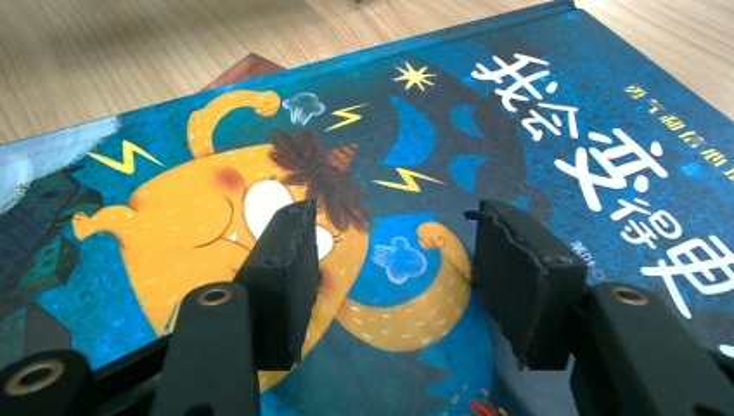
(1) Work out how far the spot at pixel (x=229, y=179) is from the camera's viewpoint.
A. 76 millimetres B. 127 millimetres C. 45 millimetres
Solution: B
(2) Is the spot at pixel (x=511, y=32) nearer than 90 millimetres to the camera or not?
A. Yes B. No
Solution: B
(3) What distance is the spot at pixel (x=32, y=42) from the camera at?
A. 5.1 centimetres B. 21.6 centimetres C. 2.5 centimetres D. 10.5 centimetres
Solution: B
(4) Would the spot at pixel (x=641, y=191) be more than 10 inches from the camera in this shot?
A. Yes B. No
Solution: B
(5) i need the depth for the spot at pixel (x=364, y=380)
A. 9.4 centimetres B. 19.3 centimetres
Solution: A
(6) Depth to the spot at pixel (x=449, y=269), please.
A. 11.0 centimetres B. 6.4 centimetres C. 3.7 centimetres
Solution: A
